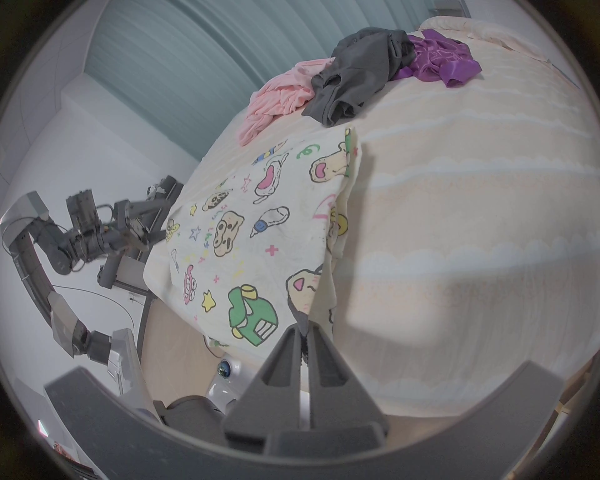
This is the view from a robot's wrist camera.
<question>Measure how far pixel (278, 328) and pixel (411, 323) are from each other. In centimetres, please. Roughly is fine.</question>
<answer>8 cm</answer>
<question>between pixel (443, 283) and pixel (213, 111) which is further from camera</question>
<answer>pixel (213, 111)</answer>
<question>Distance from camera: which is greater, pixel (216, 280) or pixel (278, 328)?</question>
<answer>pixel (216, 280)</answer>
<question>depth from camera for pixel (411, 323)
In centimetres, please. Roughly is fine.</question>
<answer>8 cm</answer>
